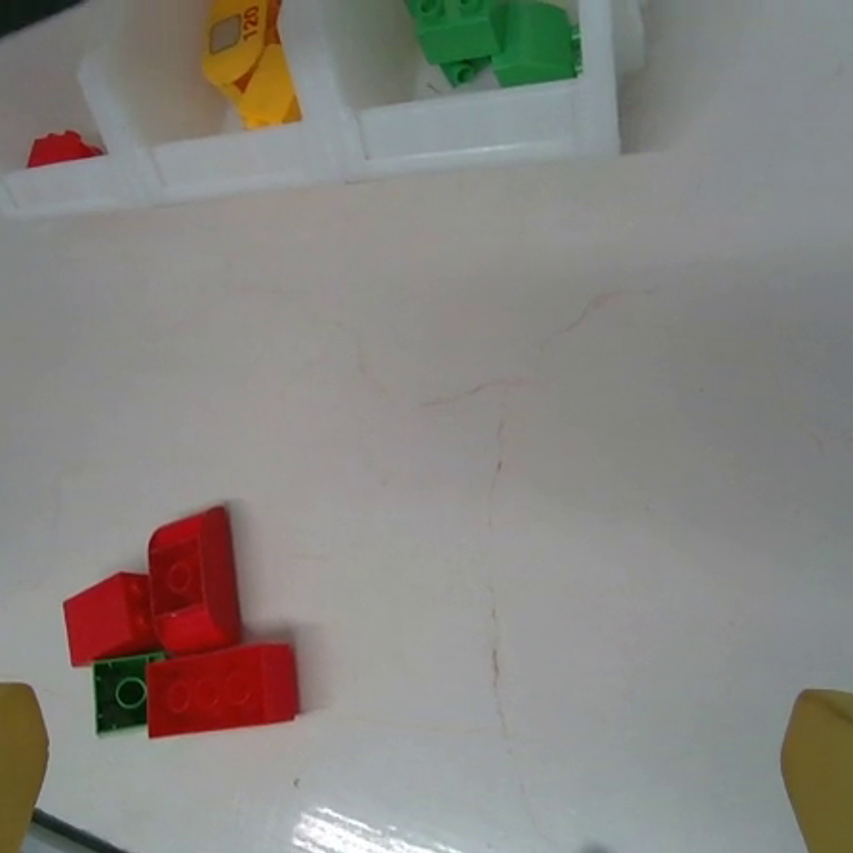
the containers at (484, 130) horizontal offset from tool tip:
2.8 centimetres to the right
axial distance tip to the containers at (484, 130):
24.8 centimetres
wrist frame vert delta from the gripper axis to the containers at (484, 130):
5.5 centimetres up
